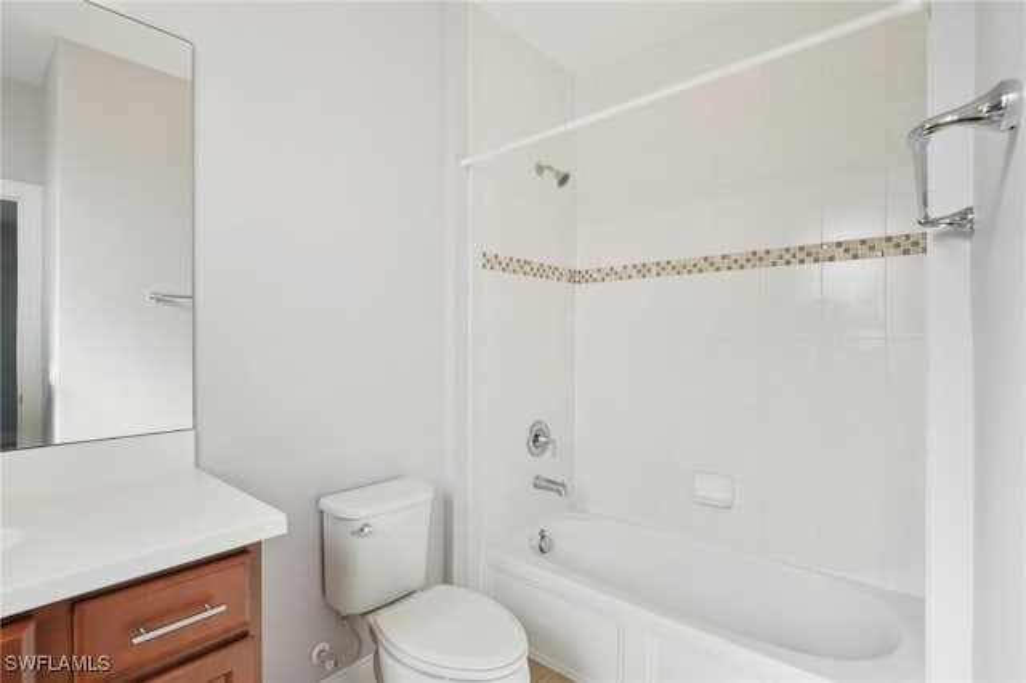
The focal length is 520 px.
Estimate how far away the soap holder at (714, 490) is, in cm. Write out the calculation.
Opposite edges: (693, 489), (735, 489)
Actual size ≈ 17.6 cm
Size in pixels = 735 - 693 = 42 px
Depth = focal length · actual size / size in pixels = 520 · 17.6 / 42 = 217.9 cm
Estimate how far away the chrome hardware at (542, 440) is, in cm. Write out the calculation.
Opposite edges: (539, 420), (539, 457)
Actual size ≈ 17.3 cm
Size in pixels = 457 - 420 = 37 px
Depth = focal length · actual size / size in pixels = 520 · 17.3 / 37 = 243.1 cm
